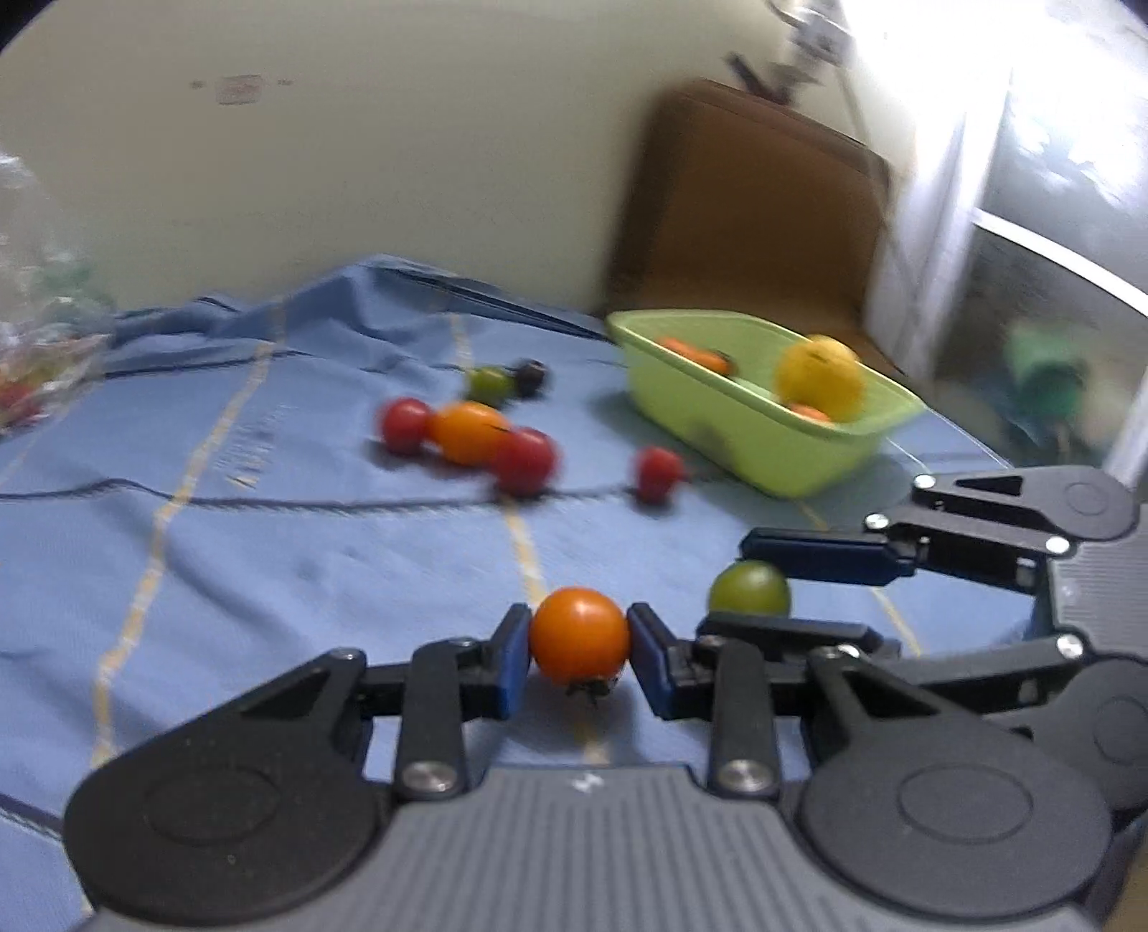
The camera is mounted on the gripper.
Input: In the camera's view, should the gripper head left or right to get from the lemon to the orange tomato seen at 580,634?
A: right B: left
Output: B
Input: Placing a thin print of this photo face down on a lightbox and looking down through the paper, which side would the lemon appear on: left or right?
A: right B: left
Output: B
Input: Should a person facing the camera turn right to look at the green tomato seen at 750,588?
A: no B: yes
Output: A
